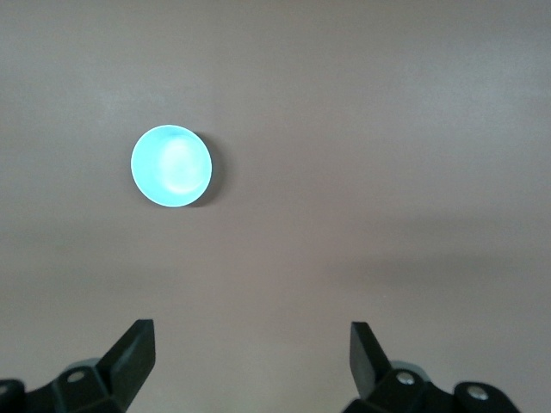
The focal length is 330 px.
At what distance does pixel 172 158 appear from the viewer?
522mm

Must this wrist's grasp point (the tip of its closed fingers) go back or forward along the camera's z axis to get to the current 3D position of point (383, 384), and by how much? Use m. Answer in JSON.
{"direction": "back", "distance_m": 0.060}

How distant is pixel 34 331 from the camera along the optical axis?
22.93 inches

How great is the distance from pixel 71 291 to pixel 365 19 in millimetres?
647

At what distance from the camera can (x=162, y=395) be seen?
600 millimetres

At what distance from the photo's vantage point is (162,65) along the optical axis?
1.646 feet

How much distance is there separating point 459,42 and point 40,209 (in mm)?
707

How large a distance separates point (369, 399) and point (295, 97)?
0.47 meters

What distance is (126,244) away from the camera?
1.810 feet

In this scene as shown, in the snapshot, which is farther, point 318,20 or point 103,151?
point 103,151

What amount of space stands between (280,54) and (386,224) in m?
0.31

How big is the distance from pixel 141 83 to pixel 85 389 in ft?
1.64

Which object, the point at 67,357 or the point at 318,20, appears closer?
the point at 318,20

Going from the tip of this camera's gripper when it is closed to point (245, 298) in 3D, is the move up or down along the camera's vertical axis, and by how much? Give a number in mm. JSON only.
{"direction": "down", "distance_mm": 94}

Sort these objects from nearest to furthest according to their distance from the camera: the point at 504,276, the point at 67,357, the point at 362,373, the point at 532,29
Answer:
the point at 362,373
the point at 532,29
the point at 504,276
the point at 67,357

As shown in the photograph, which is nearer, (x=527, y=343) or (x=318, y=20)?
(x=318, y=20)

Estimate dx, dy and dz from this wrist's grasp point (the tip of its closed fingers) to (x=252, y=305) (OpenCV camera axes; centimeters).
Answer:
(-3.2, 10.5, 40.1)

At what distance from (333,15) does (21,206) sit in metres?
0.58

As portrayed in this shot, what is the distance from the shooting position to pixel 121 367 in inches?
4.61

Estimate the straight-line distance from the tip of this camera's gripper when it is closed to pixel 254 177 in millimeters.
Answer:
380

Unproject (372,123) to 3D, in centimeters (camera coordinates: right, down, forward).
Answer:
(14.5, -12.9, 51.0)

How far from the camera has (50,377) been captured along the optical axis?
23.53 inches

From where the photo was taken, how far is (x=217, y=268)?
0.56 m

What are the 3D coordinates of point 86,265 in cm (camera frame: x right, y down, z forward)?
(-32.3, 9.8, 55.9)

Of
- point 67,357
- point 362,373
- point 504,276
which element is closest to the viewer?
point 362,373

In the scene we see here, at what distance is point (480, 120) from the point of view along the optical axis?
0.51 m

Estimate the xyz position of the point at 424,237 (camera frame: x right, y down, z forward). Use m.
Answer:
(0.238, 0.047, 0.537)
